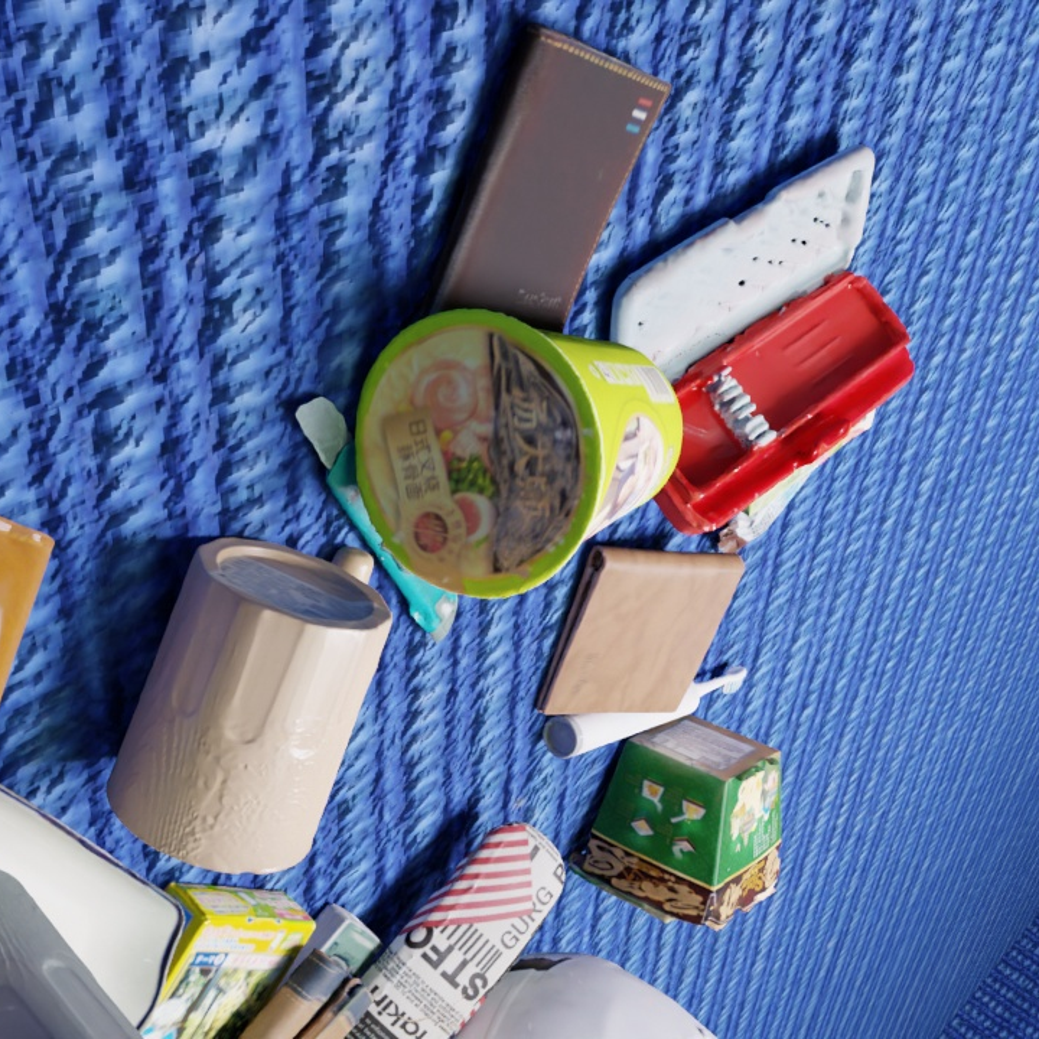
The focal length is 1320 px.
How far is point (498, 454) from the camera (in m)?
0.502
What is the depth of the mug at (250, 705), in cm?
53.2
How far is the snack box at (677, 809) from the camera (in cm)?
90.6
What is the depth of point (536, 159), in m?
0.540
